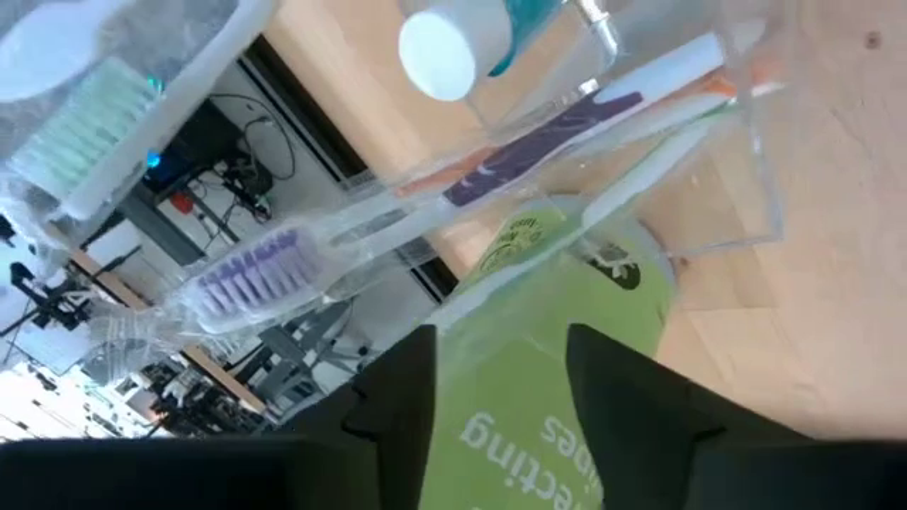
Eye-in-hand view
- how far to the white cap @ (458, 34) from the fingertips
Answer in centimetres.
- 7cm.
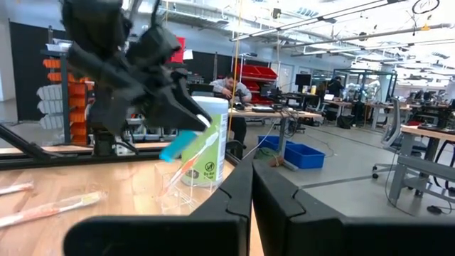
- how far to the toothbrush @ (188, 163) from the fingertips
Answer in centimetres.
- 36cm.
